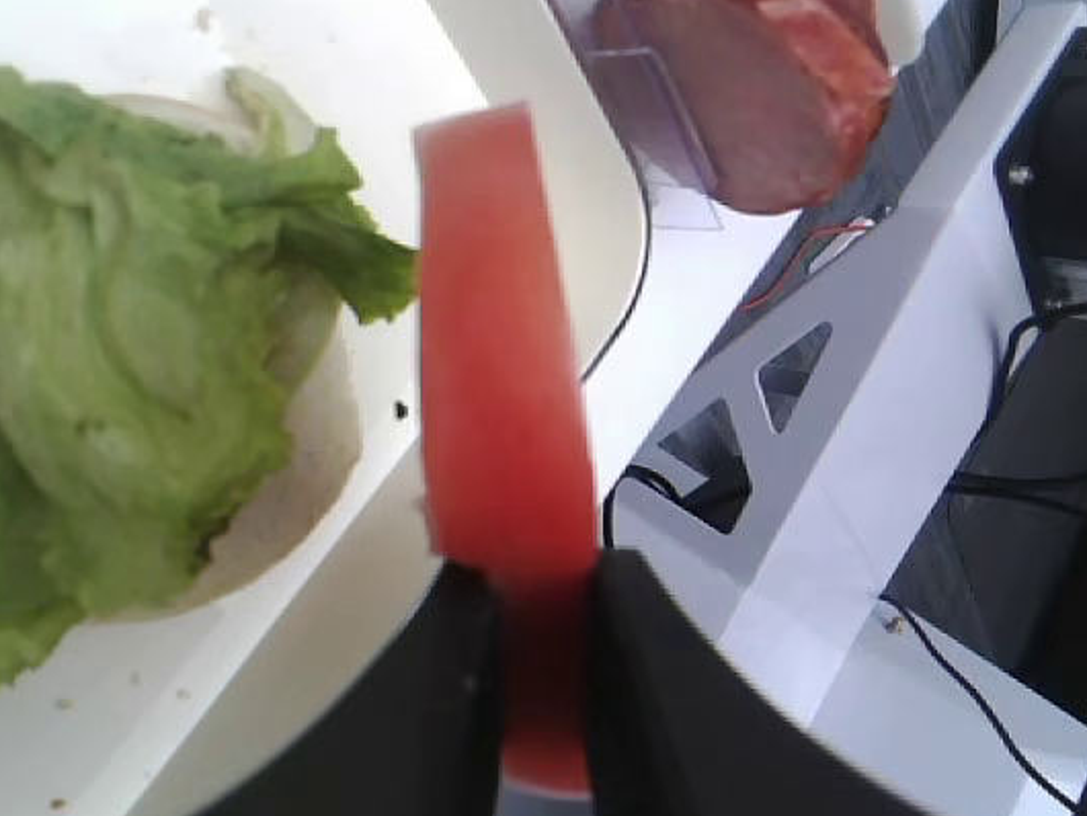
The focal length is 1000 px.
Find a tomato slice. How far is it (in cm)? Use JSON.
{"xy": [511, 488], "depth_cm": 10.3}
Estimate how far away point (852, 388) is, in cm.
41.1
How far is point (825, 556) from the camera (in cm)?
49.5
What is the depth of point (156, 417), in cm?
13.6
